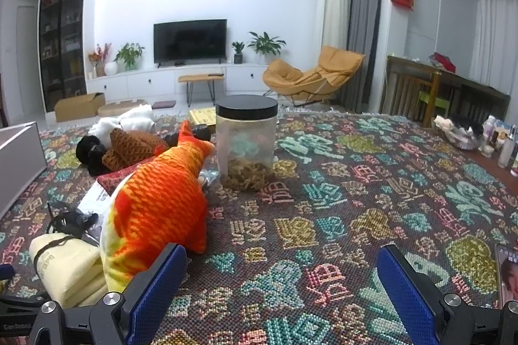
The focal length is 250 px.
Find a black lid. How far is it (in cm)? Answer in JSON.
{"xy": [243, 105], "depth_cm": 31.7}
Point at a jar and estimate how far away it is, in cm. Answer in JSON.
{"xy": [245, 126], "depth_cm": 31.3}
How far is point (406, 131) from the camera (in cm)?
66.6
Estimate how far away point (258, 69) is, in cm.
275.7
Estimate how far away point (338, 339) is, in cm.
17.4
